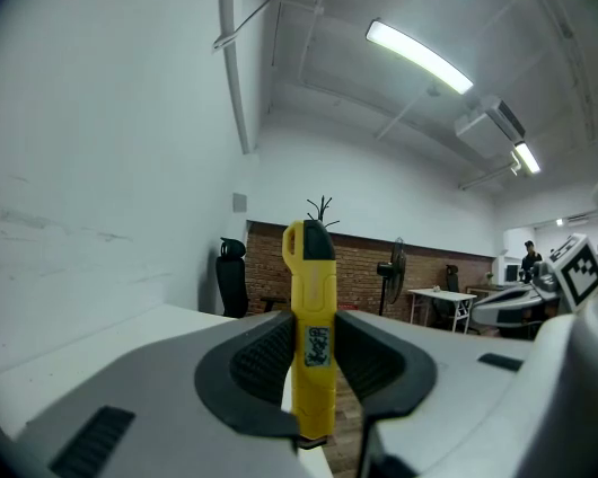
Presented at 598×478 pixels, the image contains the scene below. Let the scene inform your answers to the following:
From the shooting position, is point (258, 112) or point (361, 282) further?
point (361, 282)

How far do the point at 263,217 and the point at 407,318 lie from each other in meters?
2.686

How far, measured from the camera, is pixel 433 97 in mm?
1480

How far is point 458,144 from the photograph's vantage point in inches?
85.29

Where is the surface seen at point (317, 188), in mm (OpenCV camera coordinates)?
(235, -647, 2121)

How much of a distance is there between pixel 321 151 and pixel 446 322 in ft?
10.400

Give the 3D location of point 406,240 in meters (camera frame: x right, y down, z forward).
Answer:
(1.620, 0.043, 2.290)

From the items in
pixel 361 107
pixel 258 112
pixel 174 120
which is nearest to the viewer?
pixel 174 120

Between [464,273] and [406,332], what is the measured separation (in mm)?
4268

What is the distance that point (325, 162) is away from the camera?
2170 mm

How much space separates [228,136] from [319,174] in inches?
49.59

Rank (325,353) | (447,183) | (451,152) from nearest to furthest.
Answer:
1. (325,353)
2. (451,152)
3. (447,183)

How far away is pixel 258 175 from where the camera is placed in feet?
6.598

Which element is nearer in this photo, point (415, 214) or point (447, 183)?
point (415, 214)

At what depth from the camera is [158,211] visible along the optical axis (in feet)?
2.068

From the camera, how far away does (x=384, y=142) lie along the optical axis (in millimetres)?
2380

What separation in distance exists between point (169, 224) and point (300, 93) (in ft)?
7.533

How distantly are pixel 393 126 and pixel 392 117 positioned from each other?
23.7 cm

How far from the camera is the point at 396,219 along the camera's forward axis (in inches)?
89.83

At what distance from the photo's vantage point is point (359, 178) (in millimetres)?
2230

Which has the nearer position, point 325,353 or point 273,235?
point 325,353

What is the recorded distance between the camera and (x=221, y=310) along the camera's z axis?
184.0 centimetres

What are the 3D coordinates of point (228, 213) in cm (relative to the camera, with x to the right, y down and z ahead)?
(-73.8, -25.8, 171.7)
